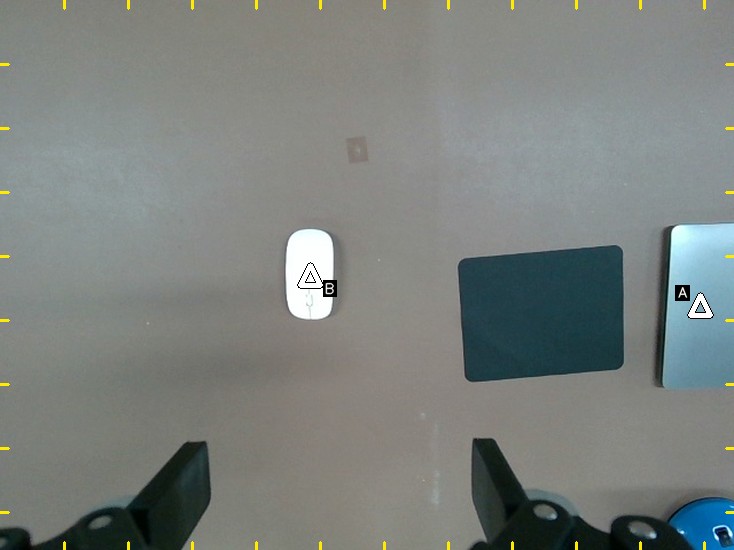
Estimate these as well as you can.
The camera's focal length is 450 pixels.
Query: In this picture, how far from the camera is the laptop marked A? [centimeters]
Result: 55.5 cm, roughly.
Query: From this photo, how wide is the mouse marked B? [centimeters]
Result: Just about 6.1 cm.
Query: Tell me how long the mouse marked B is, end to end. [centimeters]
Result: I'd say 11.0 cm.
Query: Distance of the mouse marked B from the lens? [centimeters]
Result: Looks like 54.5 cm.
